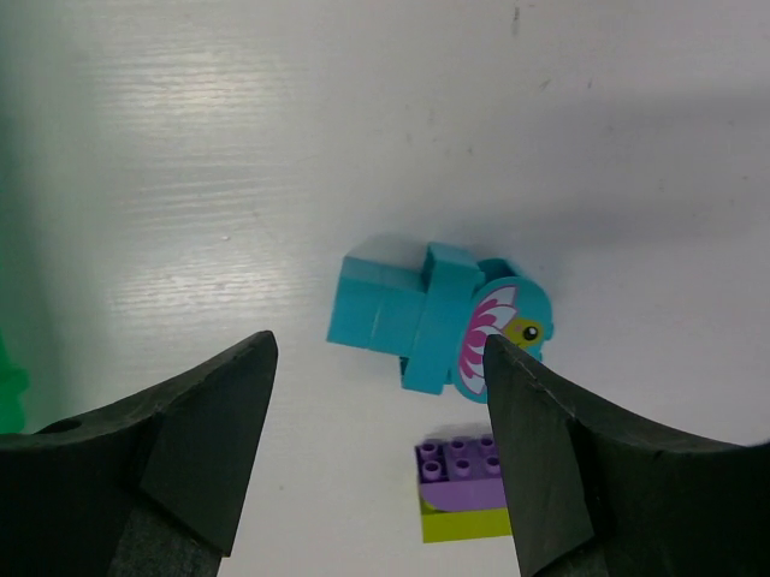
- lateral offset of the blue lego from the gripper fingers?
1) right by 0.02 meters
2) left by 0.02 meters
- 1
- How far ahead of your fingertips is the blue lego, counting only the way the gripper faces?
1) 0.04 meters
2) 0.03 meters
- 1
